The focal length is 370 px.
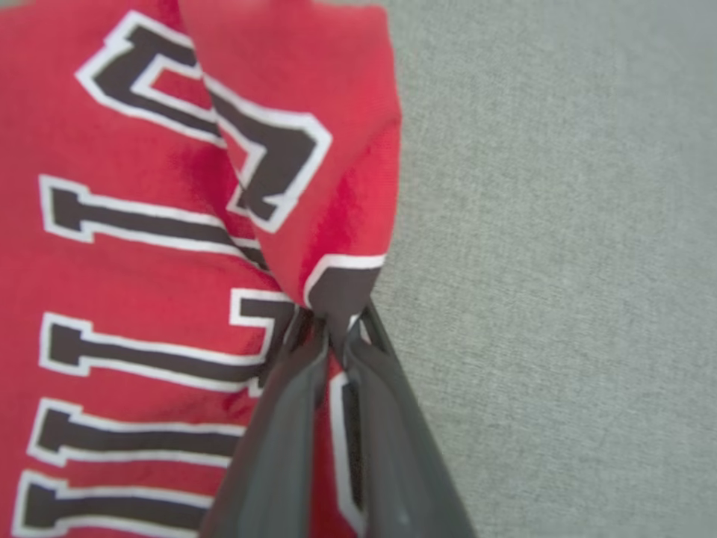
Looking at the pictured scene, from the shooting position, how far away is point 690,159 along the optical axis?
213mm

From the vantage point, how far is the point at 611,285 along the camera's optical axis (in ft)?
0.577

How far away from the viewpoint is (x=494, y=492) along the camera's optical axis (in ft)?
0.468

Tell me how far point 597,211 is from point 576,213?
13 mm

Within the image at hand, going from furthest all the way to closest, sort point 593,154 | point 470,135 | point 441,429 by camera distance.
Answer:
point 593,154 > point 470,135 > point 441,429

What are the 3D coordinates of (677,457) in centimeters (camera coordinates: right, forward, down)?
(14.3, 17.4, 8.5)

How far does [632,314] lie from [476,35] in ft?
0.488

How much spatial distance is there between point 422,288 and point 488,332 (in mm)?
33

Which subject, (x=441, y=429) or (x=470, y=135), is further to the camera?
(x=470, y=135)

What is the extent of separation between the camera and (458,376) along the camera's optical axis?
14.4 cm

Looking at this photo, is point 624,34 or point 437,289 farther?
point 624,34

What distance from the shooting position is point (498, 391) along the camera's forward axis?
0.488 ft

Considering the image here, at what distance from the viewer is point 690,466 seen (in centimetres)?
17.6

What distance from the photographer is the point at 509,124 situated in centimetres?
17.4

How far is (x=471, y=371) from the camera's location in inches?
5.75

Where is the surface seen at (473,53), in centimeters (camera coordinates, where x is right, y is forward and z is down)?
(5.4, 17.7, -10.1)

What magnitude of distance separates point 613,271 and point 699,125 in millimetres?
125

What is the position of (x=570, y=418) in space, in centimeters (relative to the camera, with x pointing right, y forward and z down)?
(8.6, 15.8, 6.1)

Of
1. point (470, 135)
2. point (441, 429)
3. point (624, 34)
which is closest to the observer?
point (441, 429)

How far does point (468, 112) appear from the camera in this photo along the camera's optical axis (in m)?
0.168

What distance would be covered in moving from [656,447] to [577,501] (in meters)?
0.049

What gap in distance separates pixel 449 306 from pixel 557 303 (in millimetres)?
52

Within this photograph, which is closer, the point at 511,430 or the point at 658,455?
the point at 511,430
